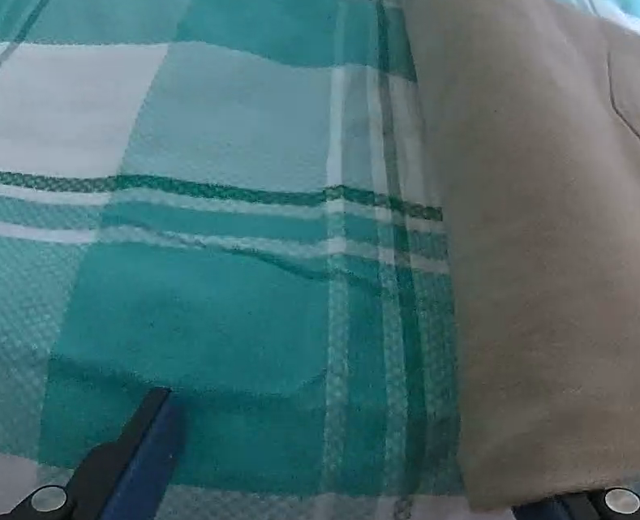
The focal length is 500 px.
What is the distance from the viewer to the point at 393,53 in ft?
0.706

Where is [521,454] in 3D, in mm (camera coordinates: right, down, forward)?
(38, 37, 84)

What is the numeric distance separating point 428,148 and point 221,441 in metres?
0.114

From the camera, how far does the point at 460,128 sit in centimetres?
14.6

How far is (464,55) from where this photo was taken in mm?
156

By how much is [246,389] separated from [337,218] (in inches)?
2.52

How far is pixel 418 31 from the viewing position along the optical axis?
185mm

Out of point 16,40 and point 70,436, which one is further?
point 16,40

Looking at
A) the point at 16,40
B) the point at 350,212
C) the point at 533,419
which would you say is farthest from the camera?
the point at 16,40

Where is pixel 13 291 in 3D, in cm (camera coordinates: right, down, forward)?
(-8.8, 0.9, 12.4)

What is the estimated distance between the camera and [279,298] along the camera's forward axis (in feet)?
0.454

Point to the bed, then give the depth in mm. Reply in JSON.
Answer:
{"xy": [28, 153], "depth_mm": 156}

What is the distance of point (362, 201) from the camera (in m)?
0.165

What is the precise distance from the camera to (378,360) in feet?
0.428

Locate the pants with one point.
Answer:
(596, 186)

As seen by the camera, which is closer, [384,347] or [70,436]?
[70,436]

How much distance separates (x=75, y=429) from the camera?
4.32 inches

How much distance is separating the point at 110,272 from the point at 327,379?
6.8cm

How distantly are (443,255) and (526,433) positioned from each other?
7.6 cm
